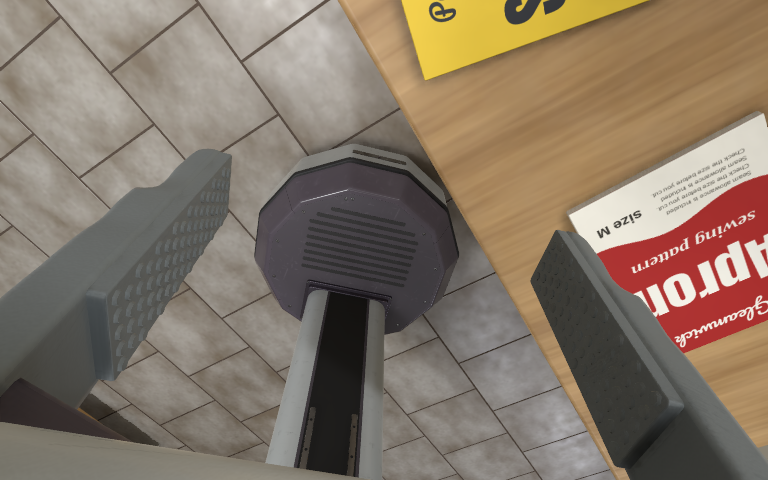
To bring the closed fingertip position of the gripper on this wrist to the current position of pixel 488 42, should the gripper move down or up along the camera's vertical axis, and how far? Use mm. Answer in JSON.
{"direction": "up", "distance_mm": 128}

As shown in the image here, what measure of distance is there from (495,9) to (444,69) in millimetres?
48

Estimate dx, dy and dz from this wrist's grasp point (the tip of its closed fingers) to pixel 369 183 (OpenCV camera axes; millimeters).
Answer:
(-37, -127, 904)

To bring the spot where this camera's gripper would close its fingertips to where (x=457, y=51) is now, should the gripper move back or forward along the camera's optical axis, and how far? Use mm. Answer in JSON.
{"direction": "forward", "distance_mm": 159}

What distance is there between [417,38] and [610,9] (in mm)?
126

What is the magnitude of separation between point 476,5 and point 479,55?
0.101 ft

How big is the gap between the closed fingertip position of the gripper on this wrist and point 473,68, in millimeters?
217

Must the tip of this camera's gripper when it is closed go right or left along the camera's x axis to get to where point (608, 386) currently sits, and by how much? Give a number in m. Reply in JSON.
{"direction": "right", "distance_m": 0.050}

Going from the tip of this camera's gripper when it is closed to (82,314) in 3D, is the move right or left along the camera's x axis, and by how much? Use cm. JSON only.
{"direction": "left", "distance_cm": 5.4}

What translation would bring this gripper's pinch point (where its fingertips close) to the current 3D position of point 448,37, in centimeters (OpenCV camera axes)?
(4.1, -13.1, 15.5)

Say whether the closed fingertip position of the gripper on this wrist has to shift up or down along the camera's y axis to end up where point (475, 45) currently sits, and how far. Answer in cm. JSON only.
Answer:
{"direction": "up", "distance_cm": 12.6}

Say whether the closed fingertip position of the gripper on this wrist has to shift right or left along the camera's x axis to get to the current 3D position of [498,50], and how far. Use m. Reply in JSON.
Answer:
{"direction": "right", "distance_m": 0.075}

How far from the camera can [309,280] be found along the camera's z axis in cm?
115.7

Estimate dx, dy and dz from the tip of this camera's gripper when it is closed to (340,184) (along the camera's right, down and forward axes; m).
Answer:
(-0.104, -0.124, 0.898)

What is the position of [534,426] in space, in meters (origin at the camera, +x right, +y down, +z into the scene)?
(0.618, 0.766, 1.832)

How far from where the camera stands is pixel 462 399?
1756 millimetres

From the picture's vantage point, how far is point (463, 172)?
14.11 inches

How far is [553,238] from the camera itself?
147 millimetres

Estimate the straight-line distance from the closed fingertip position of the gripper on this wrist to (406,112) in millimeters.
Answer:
211

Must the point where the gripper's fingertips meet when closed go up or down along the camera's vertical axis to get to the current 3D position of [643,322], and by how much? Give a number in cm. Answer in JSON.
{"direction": "down", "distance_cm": 2.6}
